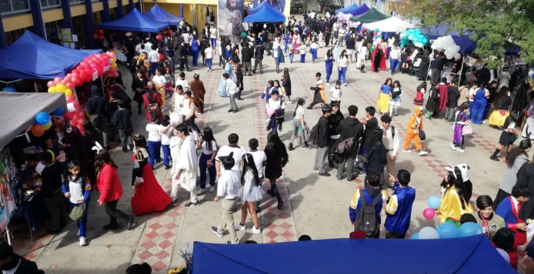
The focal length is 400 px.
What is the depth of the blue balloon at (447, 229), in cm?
466.0
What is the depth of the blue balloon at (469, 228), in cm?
451.6
